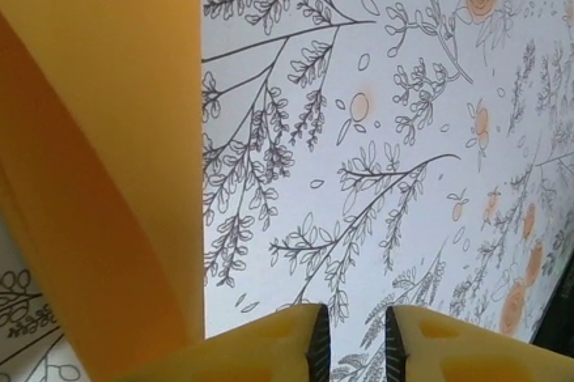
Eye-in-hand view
required lateral move for the paper at (56, 62) = left
remaining TCP advance to the paper at (56, 62) (mm) = 12
